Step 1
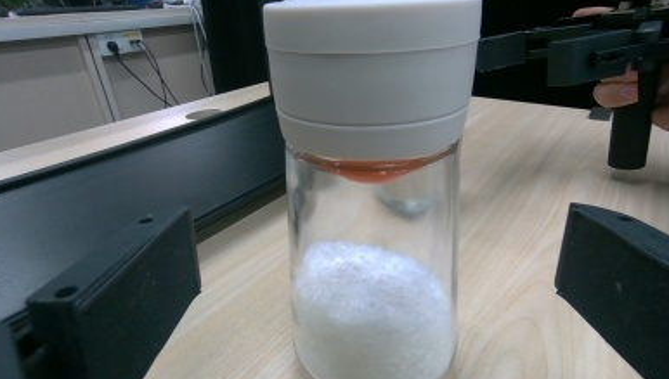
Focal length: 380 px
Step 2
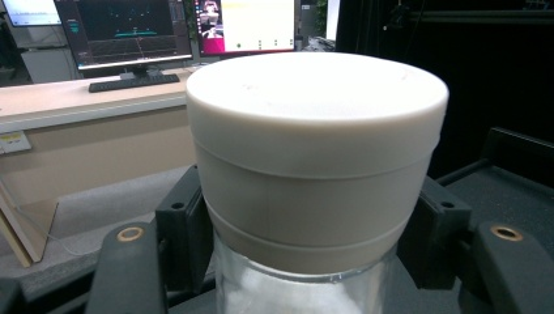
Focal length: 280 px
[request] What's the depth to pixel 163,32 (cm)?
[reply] 172.8
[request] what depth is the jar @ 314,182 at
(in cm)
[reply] 5.3
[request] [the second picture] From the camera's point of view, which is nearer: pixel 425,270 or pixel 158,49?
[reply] pixel 425,270
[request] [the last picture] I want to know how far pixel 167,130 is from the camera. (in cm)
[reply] 141.7
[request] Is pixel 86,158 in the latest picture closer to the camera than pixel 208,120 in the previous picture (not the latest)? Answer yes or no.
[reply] No
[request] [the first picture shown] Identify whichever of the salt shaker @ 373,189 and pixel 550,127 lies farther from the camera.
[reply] pixel 550,127
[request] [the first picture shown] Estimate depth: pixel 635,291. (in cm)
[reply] 7.0
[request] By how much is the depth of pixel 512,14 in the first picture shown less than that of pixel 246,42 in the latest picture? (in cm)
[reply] 95.3
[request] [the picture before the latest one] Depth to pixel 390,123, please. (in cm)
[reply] 10.0
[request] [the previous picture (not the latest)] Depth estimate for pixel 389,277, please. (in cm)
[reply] 12.1
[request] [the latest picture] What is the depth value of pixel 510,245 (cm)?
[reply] 6.3
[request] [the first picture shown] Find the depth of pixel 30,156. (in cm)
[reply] 44.0
